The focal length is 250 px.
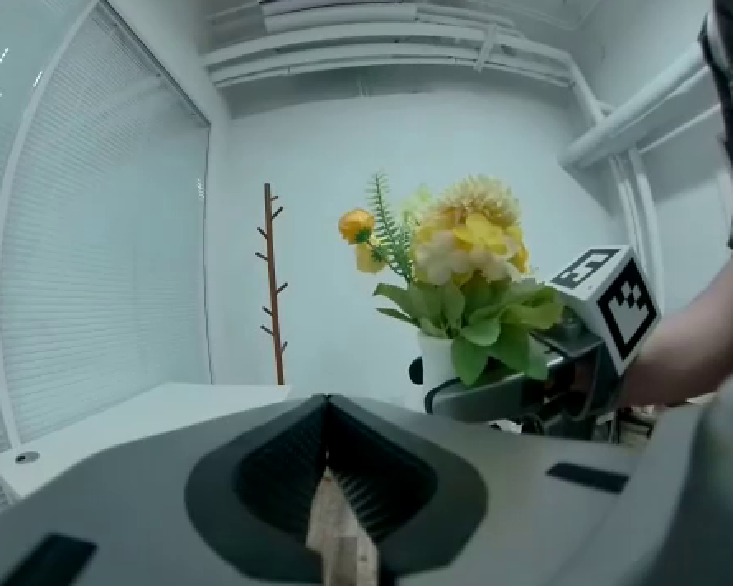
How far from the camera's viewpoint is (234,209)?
1487 mm

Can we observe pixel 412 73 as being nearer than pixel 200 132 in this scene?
No

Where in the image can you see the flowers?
[463,260]

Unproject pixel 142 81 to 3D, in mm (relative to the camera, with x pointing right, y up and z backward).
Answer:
(-997, 980, -619)

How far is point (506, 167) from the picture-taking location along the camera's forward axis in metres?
1.667

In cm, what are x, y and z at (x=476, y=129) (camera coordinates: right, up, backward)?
(89.5, 123.6, -165.6)

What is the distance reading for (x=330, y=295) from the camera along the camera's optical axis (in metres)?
1.541

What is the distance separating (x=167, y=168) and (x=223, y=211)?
559 mm

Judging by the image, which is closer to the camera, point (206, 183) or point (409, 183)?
point (206, 183)

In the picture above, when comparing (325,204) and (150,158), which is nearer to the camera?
(150,158)

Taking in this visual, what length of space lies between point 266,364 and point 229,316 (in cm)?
39.9

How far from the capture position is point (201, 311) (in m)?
1.231

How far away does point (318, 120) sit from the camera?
5.085 feet

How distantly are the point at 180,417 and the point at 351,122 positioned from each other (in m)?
1.965

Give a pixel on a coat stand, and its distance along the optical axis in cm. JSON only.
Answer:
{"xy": [275, 290], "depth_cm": 116.7}

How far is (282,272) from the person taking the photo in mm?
1515

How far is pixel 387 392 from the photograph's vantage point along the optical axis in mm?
1579

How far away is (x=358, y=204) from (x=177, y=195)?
1.087m

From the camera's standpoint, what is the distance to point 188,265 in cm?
112.2
